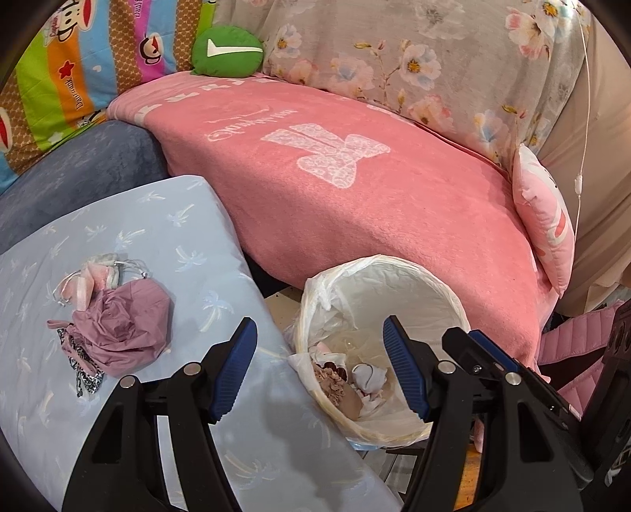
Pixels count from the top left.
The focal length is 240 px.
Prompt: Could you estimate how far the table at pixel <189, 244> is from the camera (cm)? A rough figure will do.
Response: 30 cm or so.

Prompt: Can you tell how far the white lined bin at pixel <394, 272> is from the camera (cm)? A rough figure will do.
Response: Roughly 35 cm.

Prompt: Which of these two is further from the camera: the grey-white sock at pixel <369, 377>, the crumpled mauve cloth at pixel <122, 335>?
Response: The grey-white sock is further.

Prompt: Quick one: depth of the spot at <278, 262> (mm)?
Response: Its depth is about 480 mm.

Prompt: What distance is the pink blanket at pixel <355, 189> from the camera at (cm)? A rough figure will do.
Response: 39 cm, roughly.

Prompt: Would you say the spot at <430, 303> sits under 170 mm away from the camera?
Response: no

